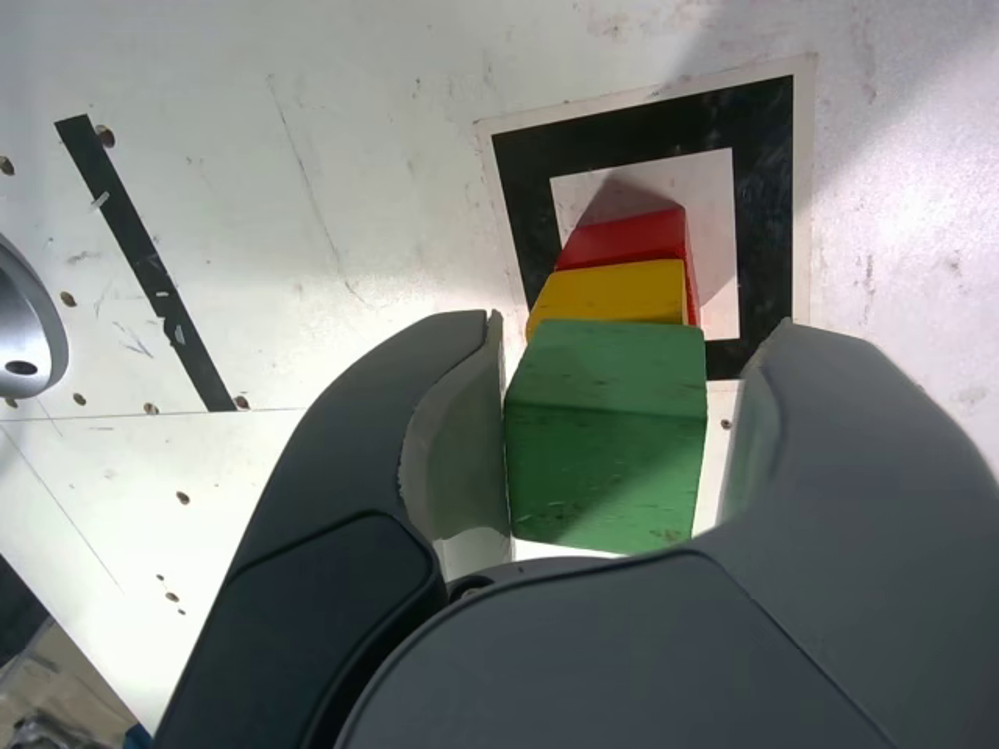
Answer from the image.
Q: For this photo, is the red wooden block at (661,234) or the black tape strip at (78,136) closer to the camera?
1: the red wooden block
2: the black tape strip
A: 1
